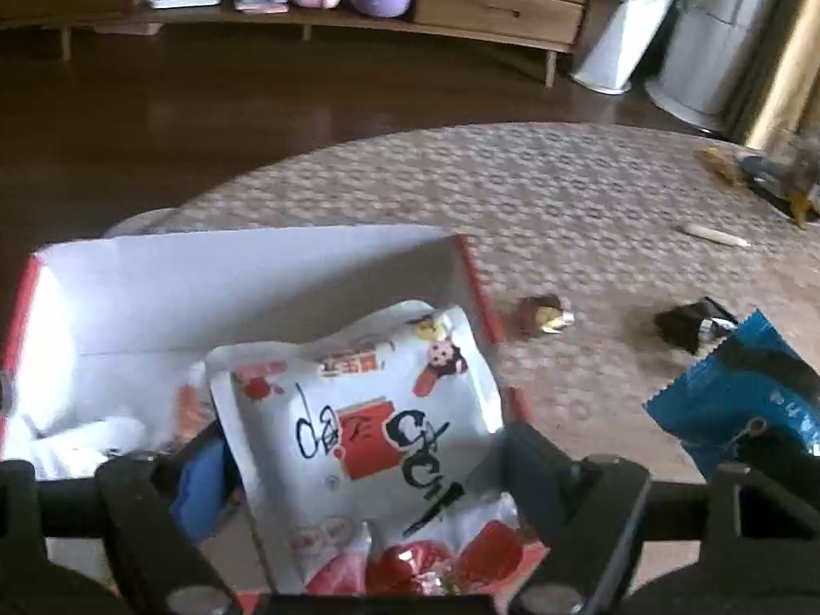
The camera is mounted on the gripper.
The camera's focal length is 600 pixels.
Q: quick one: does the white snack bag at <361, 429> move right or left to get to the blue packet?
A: Right
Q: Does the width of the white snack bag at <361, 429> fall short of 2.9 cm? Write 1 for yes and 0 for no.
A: 0
